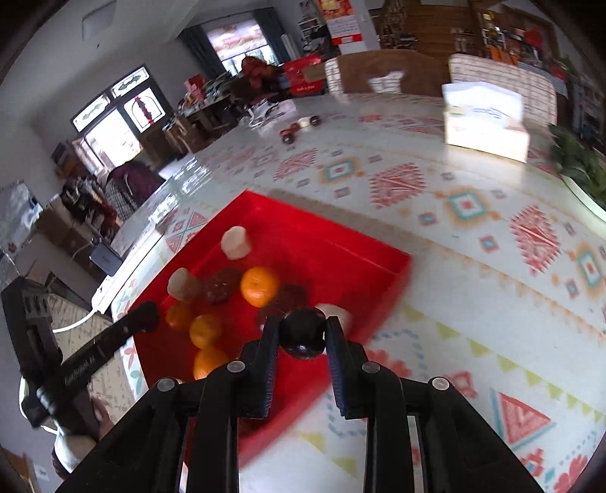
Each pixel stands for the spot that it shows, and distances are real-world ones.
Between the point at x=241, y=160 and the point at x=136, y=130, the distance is 503 cm.
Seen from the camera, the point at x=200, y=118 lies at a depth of 339 cm.
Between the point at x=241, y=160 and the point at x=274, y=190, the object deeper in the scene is the point at x=241, y=160.
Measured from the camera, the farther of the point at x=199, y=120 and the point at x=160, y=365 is the point at x=199, y=120.
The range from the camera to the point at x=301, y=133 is 46 cm.
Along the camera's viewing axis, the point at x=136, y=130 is 337 cm out.
